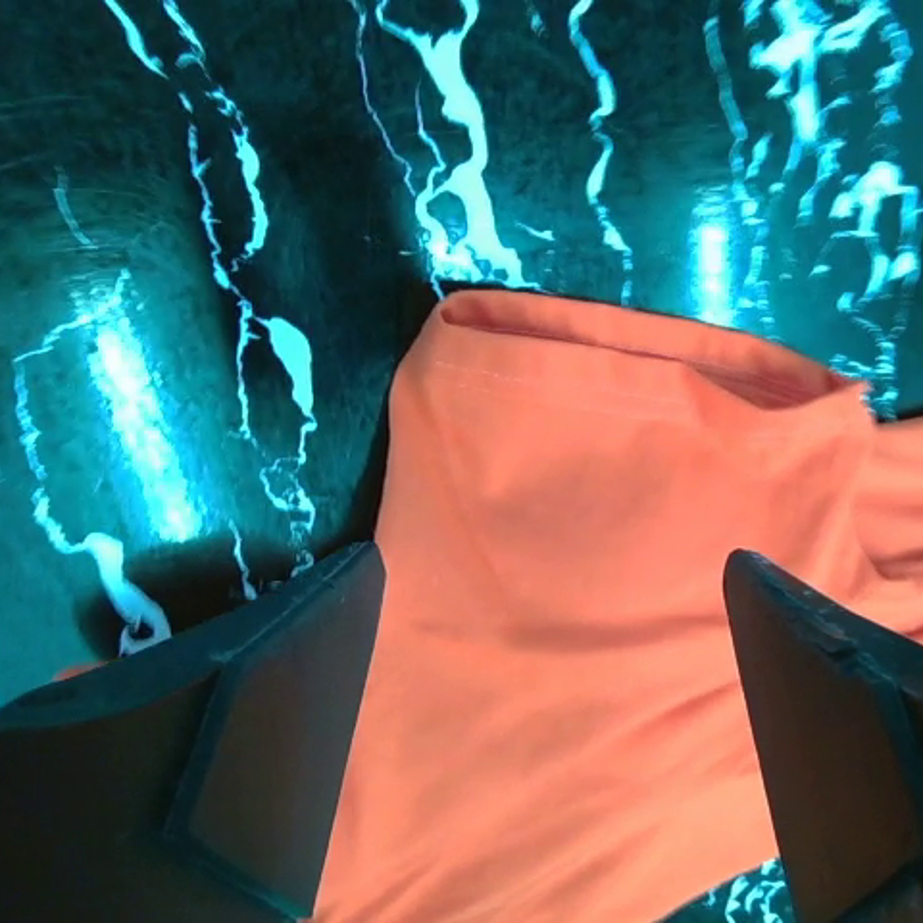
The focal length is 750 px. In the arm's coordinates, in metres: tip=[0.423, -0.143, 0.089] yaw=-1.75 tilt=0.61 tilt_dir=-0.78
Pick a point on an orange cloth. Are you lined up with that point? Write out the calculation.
Orange cloth: pixel (552, 760)
Where the gripper would land if lowered straight down: (465, 452)
Offset right in the picture ≈ 0.020 m
Offset up in the picture ≈ -0.101 m
Picture right, in the arm's axes = (cos(yaw), sin(yaw)) = (cos(-1.75), sin(-1.75)) = (-0.178, -0.984)
Picture up, in the arm's axes = (-sin(yaw), cos(yaw)) = (0.984, -0.178)
Move = offset right × picture right + offset up × picture up = 0.020 × (-0.178, -0.984) + (-0.101) × (0.984, -0.178) = (-0.103, -0.002) m
Goal = tip + move = (0.423, -0.143) + (-0.103, -0.002) = (0.320, -0.145) m
Length of the move = √((-0.103)² + (-0.002)²) = 0.103 m
Lined up (within 0.02 m)? 0.103 ≥ 0.02, so no
